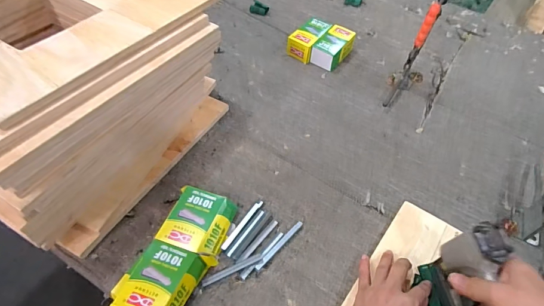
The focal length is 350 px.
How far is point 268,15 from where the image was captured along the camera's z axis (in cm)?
101.9

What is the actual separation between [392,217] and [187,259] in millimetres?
364

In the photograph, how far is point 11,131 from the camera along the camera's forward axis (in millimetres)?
425

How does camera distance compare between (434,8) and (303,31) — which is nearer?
(434,8)

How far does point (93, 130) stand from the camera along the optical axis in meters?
0.49

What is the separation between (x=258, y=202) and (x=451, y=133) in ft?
1.50

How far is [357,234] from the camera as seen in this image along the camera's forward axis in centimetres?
60.8

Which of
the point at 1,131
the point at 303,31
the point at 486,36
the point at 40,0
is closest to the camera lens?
the point at 1,131

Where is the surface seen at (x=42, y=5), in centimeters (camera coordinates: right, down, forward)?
(-43.4, -27.9, 69.1)

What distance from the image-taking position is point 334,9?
1055 millimetres

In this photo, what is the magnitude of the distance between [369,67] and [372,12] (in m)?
0.26

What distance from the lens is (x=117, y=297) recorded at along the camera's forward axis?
1.610 ft

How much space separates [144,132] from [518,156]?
2.474 ft

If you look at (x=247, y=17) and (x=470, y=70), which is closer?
(x=470, y=70)

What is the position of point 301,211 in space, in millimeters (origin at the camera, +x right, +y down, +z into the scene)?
(54, 108, 633)

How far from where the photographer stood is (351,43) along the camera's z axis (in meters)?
0.90

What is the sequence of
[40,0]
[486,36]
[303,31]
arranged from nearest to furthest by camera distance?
[40,0], [303,31], [486,36]

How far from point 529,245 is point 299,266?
0.41 metres

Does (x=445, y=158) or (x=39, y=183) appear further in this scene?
(x=445, y=158)

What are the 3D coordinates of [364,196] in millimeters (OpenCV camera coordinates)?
(175, 82, 649)

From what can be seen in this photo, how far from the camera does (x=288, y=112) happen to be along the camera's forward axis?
0.78 metres

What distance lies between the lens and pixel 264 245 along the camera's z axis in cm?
58.9

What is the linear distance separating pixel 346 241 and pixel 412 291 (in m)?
0.14
